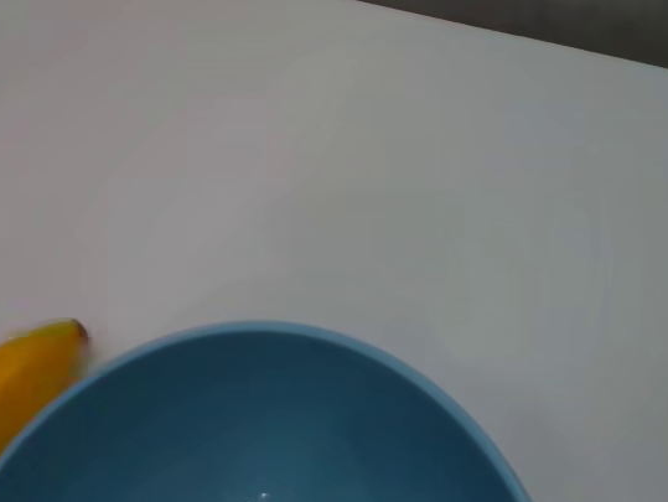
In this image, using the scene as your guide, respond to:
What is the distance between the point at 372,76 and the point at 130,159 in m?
0.153

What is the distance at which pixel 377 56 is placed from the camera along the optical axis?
475 mm

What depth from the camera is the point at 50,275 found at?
380 millimetres

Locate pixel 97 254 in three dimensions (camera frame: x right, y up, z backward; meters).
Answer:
(-0.120, -0.002, -0.386)

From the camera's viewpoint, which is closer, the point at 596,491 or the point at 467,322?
the point at 596,491

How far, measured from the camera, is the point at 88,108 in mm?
468

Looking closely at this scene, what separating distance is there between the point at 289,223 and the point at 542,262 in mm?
128

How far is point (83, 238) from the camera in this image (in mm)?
395

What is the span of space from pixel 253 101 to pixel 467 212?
15.8 cm

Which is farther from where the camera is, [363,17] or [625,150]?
[363,17]

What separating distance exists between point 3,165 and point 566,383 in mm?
331

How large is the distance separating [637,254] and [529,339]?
72 millimetres

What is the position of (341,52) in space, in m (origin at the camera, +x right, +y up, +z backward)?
(0.005, 0.128, -0.481)

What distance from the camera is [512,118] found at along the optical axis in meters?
0.424

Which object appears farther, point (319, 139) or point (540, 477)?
point (319, 139)

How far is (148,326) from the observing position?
353mm

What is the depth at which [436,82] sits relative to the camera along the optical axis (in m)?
0.452

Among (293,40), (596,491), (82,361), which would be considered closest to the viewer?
(596,491)

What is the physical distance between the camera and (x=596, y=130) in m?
0.410

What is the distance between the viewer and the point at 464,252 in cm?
36.3

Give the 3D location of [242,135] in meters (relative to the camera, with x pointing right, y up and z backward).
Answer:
(-0.053, 0.067, -0.437)

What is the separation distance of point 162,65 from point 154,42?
28mm

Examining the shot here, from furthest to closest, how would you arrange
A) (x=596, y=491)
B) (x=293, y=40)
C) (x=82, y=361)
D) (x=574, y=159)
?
(x=293, y=40)
(x=574, y=159)
(x=82, y=361)
(x=596, y=491)
